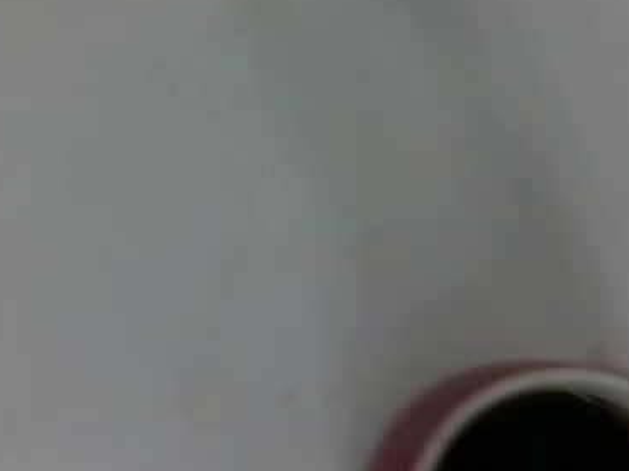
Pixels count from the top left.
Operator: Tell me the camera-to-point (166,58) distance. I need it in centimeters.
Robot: Approx. 33.9 centimeters
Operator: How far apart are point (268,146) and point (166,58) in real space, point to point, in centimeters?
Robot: Approx. 4.6 centimeters
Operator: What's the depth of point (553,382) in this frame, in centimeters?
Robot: Approx. 24.2 centimeters
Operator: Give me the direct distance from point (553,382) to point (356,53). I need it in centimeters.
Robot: Approx. 14.3 centimeters
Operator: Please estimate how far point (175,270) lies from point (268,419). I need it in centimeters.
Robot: Approx. 5.4 centimeters
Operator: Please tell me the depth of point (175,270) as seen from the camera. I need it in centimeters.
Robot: Approx. 32.3 centimeters
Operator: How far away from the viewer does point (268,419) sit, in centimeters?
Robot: Approx. 31.3 centimeters
